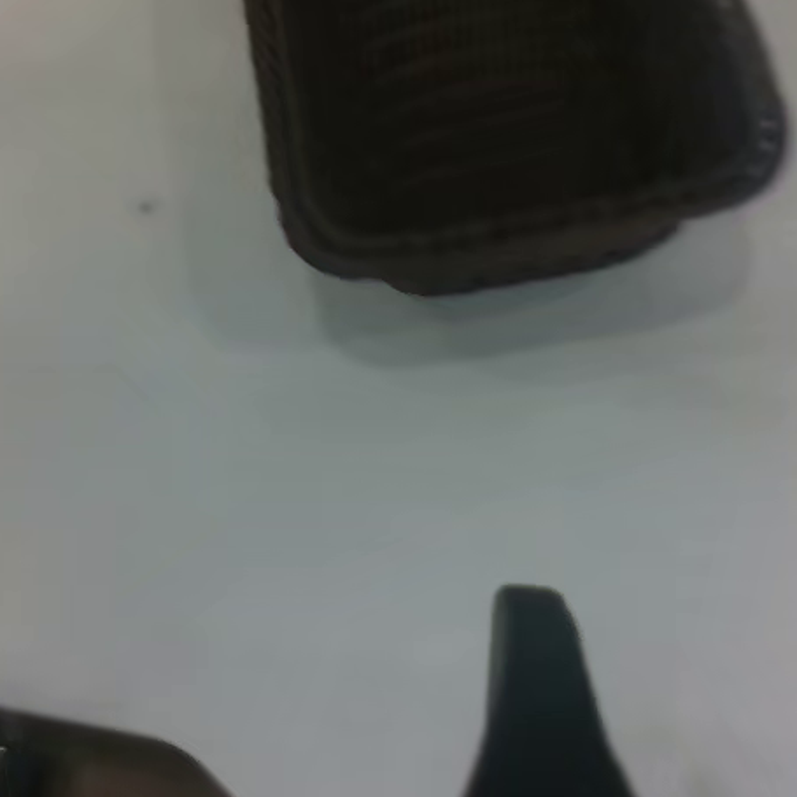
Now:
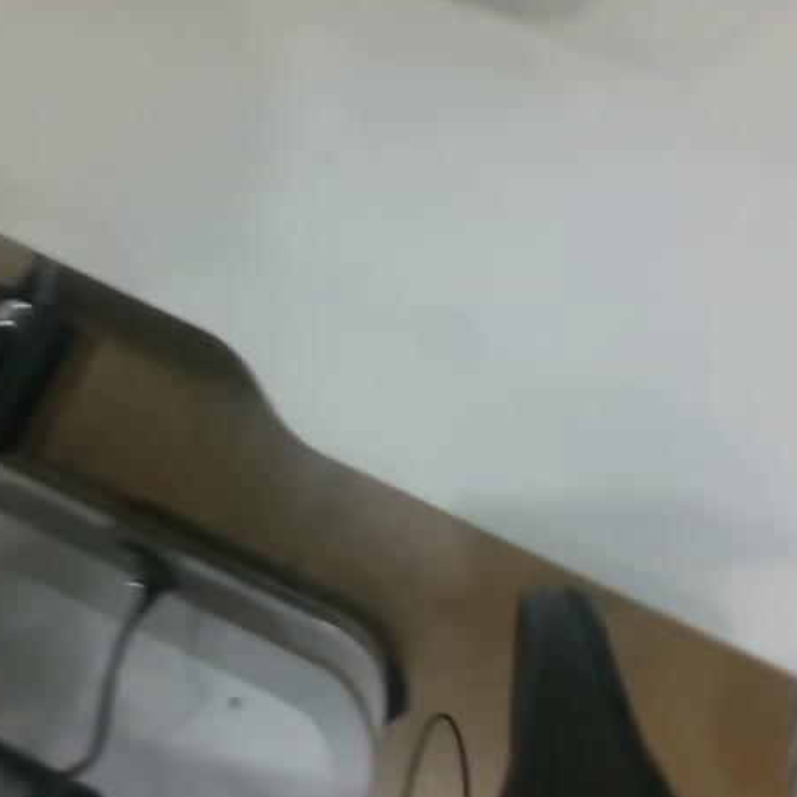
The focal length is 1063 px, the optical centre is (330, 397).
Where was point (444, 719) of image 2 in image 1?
out of view
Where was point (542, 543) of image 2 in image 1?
out of view
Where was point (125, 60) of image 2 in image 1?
[31, 497]
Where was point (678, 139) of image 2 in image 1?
[527, 449]
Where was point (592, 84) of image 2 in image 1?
[441, 421]
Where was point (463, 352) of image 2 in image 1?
[393, 687]
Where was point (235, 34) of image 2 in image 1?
[125, 451]
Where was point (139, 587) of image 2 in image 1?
out of view
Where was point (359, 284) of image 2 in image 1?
[282, 645]
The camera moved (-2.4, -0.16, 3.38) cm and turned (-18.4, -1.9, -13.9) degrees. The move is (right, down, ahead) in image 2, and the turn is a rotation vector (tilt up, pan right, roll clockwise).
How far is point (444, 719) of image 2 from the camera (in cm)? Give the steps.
In image 1: out of view, so can't triangulate
Estimated depth ≈ 102.0 cm
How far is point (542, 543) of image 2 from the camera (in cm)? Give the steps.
In image 1: out of view, so can't triangulate
Estimated depth ≈ 41.8 cm
